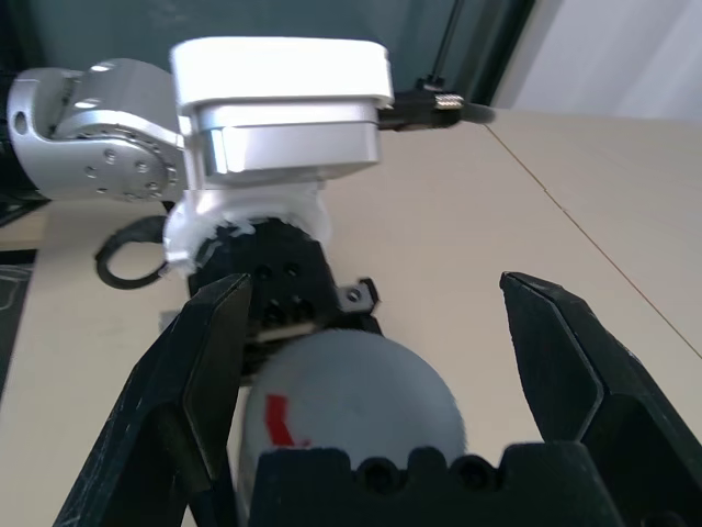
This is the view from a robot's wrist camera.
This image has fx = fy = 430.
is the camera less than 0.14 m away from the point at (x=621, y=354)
yes
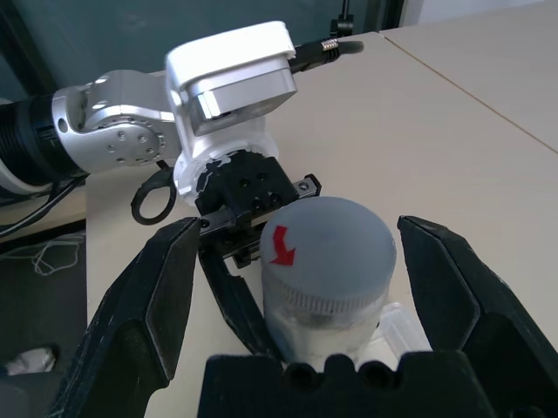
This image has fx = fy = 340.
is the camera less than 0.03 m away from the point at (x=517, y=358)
no
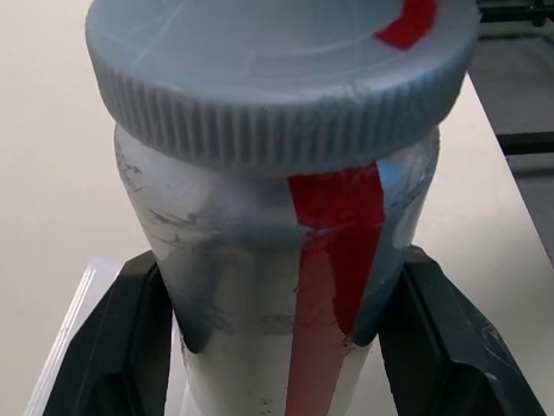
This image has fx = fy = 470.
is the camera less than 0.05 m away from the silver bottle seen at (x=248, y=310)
no
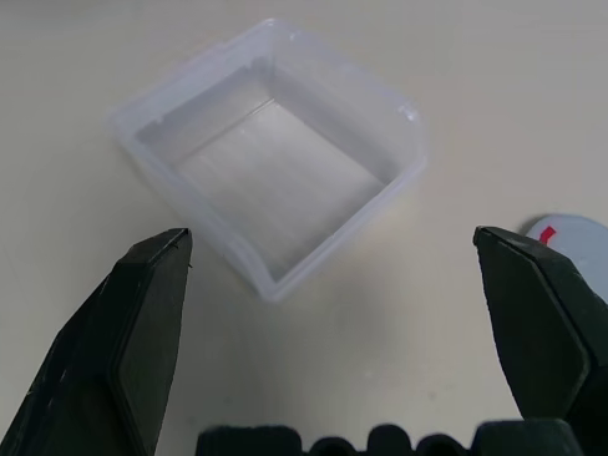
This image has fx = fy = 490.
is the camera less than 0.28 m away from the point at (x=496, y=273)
yes
